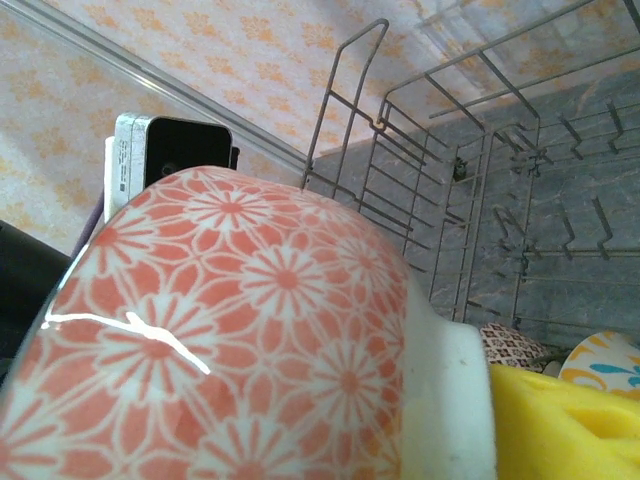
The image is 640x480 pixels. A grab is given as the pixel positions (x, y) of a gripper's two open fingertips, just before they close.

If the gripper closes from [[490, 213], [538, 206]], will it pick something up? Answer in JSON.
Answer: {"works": true}

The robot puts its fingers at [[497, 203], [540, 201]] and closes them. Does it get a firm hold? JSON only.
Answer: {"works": true}

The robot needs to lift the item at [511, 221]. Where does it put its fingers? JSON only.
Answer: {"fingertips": [[487, 210], [543, 222]]}

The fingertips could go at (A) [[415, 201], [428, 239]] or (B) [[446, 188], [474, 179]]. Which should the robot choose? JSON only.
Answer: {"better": "B", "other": "misses"}

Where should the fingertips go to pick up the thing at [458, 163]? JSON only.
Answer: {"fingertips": [[431, 212], [467, 203]]}

